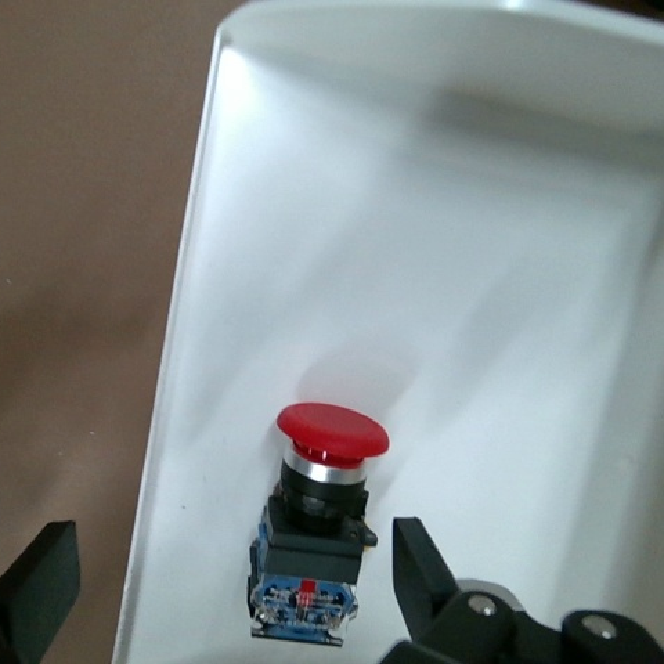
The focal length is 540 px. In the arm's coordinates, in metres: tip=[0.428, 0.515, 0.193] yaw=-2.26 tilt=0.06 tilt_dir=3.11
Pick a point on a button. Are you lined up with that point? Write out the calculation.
Button: pixel (324, 513)
Where the gripper would land: (236, 471)
Offset right in the picture ≈ 0.029 m
Offset up in the picture ≈ -0.002 m
Picture right, in the arm's axes = (cos(yaw), sin(yaw)) = (cos(-2.26), sin(-2.26)) = (-0.636, -0.772)
Picture up, in the arm's axes = (-sin(yaw), cos(yaw)) = (0.772, -0.636)
Move = offset right * picture right + offset up * picture up = 0.029 * (-0.636, -0.772) + (-0.002) * (0.772, -0.636) = (-0.020, -0.021) m
Goal = tip + move = (0.428, 0.515) + (-0.020, -0.021) = (0.408, 0.494) m
Length of the move = sqrt((-0.020)^2 + (-0.021)^2) = 0.029 m
Lined up (within 0.02 m)? 0.029 >= 0.02, so no
